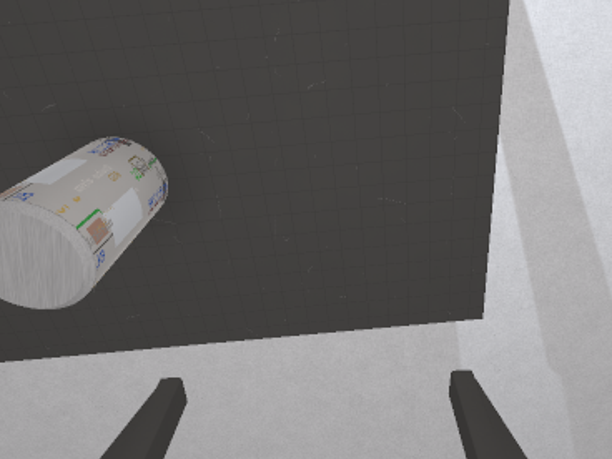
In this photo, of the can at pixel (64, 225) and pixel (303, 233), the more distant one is pixel (303, 233).
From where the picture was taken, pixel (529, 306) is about 1270 mm away.
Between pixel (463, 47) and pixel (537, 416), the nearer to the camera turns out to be pixel (463, 47).
